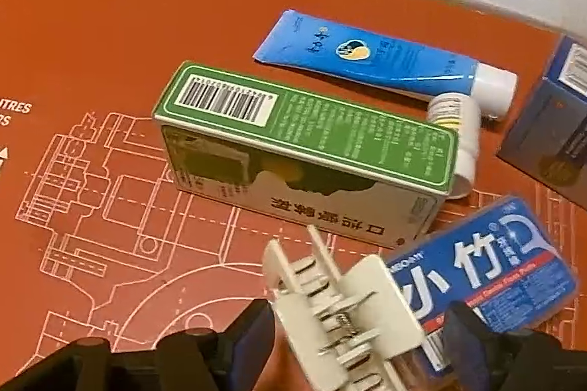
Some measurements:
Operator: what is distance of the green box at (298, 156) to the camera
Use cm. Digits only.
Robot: 17.5
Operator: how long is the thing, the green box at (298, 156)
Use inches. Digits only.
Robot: 4.4
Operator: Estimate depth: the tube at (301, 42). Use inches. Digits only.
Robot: 10.6
